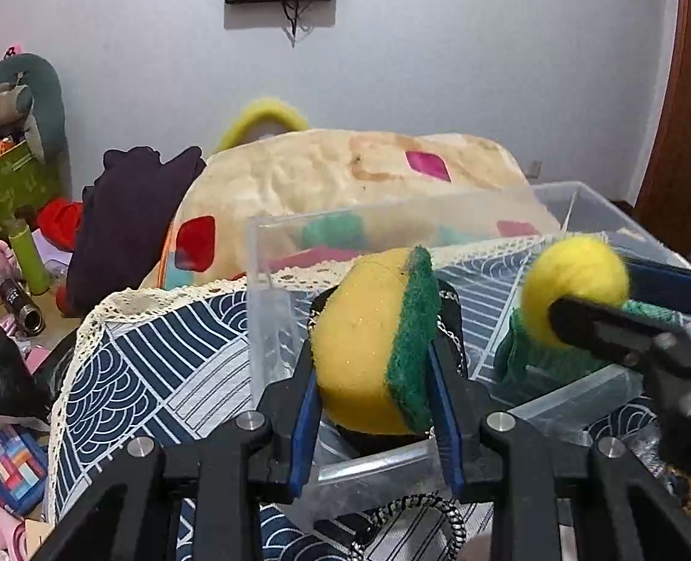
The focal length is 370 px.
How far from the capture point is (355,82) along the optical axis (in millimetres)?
1308

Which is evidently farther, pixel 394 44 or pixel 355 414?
pixel 394 44

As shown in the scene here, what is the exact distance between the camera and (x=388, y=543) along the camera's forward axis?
5.59 inches

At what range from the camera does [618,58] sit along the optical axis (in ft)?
4.253

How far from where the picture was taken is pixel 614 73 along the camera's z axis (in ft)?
4.422

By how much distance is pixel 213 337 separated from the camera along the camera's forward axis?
0.814 feet

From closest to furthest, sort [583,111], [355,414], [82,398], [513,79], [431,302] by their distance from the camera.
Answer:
[355,414] < [431,302] < [82,398] < [513,79] < [583,111]

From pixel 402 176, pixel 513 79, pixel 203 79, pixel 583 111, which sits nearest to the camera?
pixel 402 176

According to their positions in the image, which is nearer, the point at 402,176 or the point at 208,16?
the point at 402,176

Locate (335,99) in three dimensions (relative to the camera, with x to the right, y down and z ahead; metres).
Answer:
(-0.048, -0.702, 1.340)

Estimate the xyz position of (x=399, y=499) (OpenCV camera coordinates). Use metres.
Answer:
(0.022, 0.100, 0.147)

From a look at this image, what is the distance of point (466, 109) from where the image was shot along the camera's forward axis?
1432 millimetres

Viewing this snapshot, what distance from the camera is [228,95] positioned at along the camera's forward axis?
125.9 cm

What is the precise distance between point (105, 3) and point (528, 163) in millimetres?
2050

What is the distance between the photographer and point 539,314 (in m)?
0.128

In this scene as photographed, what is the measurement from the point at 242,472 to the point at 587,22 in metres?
2.042

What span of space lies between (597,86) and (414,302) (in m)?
2.048

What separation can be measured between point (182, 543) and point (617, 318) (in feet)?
0.684

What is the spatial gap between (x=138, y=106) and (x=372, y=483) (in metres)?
1.561

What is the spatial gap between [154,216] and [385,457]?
604 millimetres

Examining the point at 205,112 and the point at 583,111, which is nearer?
the point at 205,112

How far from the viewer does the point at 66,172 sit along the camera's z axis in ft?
4.130

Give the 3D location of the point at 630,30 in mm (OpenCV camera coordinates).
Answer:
(1475, -1308, 1190)
